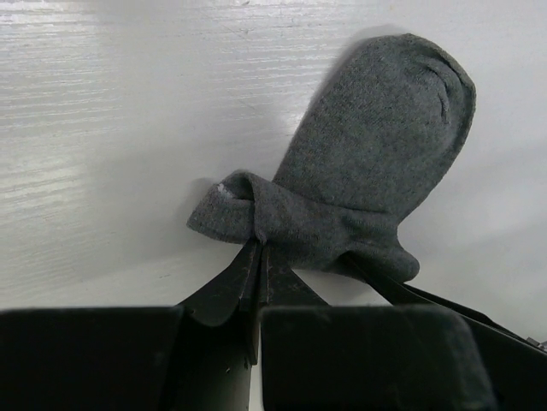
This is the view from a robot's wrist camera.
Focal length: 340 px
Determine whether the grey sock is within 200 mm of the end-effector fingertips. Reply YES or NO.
YES

